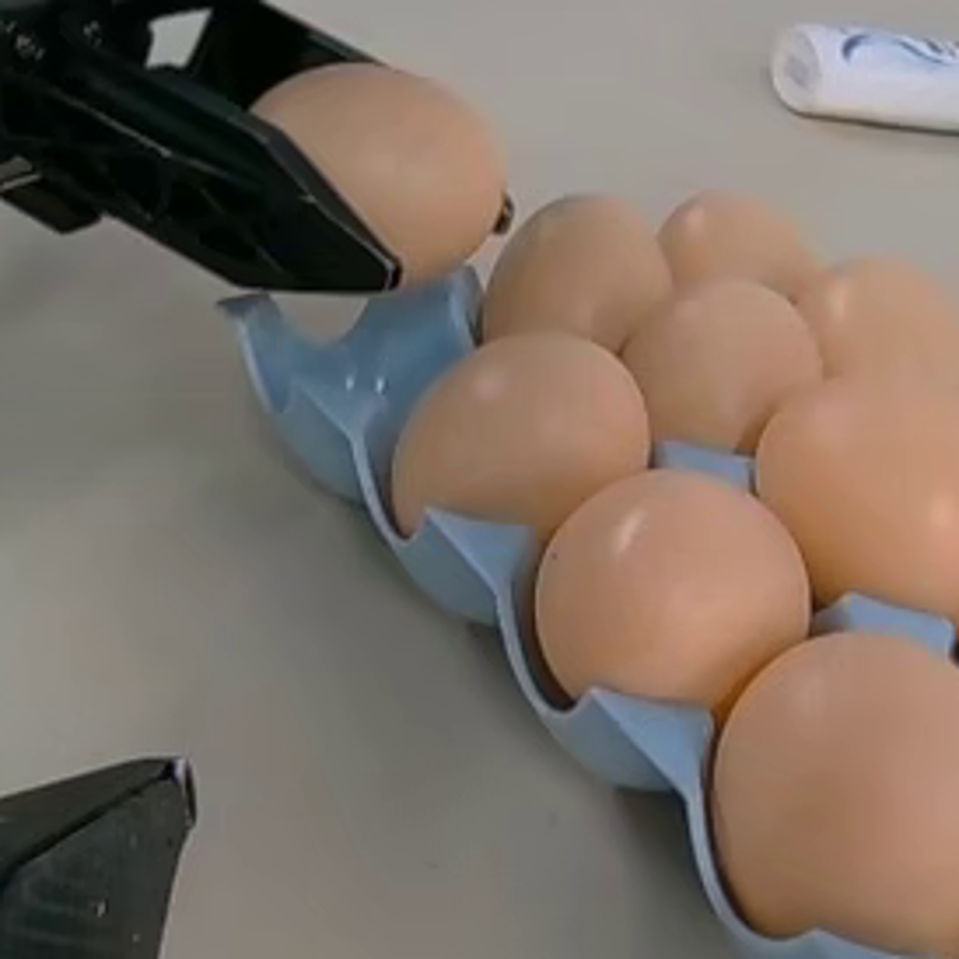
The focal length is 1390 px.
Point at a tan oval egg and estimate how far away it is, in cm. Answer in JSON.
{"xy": [866, 789], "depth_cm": 17.9}
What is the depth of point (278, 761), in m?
0.22
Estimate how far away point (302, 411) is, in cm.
25.0
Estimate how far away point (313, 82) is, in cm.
25.0
